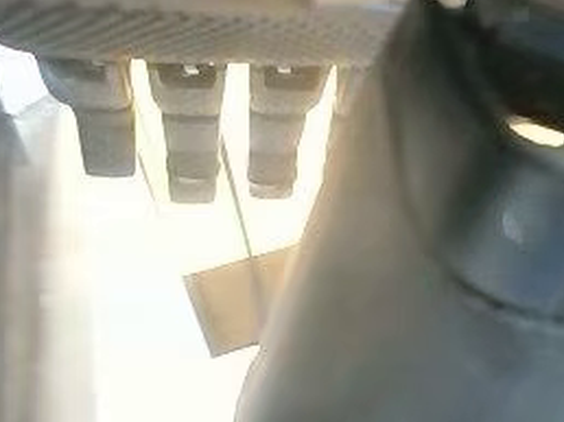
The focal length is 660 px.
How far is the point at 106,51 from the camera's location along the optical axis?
3.24 inches

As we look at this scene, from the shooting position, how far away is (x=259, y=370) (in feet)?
0.21

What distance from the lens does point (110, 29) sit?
0.08m

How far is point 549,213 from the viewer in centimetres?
4.5

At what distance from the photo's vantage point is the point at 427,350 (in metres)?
0.05

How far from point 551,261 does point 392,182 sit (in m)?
0.01

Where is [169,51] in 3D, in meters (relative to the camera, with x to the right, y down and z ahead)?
(-0.014, -0.019, 0.083)

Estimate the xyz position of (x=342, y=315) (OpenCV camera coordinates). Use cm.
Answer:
(0.5, 0.9, 5.3)

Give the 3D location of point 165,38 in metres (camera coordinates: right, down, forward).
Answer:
(-0.014, -0.020, 0.079)

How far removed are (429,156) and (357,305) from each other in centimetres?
1.3

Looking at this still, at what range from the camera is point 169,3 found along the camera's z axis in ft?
0.21

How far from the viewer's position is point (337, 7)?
69 mm

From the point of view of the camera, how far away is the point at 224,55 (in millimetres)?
83

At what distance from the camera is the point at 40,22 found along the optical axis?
7.2cm
